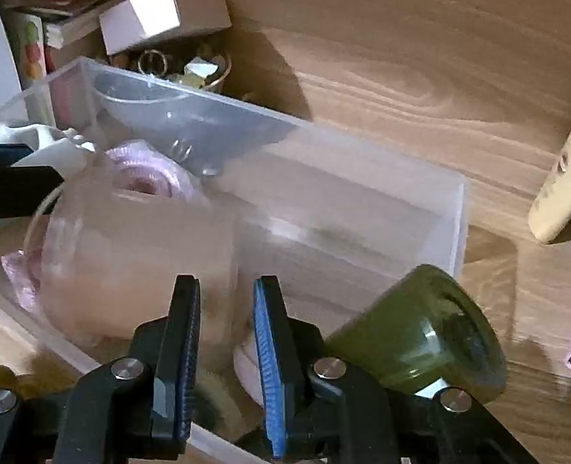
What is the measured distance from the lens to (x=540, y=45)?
0.224m

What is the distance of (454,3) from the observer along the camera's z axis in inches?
9.09

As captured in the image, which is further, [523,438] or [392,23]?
[392,23]

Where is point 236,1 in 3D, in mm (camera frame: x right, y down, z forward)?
(-33, -178, 283)

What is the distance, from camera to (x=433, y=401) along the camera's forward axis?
0.252 feet

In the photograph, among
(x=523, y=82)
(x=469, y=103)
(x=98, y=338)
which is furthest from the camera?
(x=469, y=103)

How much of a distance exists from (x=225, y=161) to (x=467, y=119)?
0.186 meters

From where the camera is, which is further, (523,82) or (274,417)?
(523,82)

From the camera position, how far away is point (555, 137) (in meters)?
0.263

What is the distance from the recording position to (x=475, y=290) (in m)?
0.243

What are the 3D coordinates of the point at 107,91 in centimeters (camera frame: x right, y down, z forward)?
(-11.9, -9.4, 24.9)

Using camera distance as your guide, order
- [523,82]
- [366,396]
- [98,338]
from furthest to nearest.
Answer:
[523,82], [98,338], [366,396]

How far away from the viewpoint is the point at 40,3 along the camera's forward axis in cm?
21.3

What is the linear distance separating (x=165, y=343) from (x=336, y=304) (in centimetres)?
15.1

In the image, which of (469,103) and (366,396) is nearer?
(366,396)

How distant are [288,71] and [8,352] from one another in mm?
281

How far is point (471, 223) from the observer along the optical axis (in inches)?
11.12

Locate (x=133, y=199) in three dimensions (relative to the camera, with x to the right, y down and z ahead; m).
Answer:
(-0.057, -0.012, 0.147)

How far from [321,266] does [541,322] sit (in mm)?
155

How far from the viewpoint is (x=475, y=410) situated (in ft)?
0.234

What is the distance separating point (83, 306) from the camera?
4.93 inches

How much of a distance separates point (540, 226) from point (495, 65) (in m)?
0.121

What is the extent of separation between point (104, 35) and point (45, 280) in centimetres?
21.6
